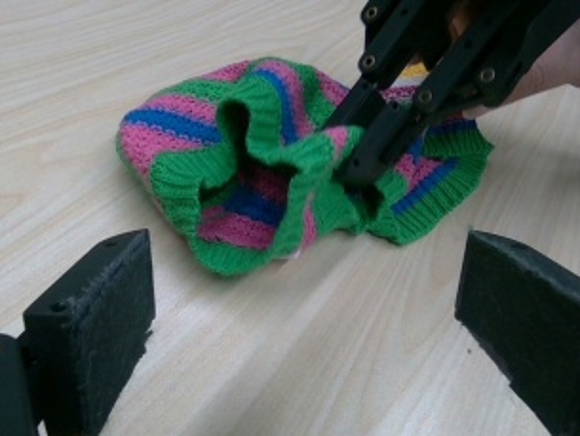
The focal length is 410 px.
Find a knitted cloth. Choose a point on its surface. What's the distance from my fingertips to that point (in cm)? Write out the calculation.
Where the fingertips would meet: pixel (305, 256), depth ~ 11.4 cm
Knitted cloth: pixel (229, 151), depth ~ 17.9 cm
Forward = object depth - fingertip depth = 17.9 - 11.4 = 6.5 cm
Right of the fingertips ~ -2.7 cm
Down from the fingertips ~ -4.1 cm
Straight-line distance = sqrt(forward**2 + right**2 + down**2) = sqrt(6.5**2 + (-2.7)**2 + (-4.1)**2) = 8.1 cm
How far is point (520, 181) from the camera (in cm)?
27.2
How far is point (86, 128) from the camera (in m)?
0.214
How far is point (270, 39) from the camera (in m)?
0.322
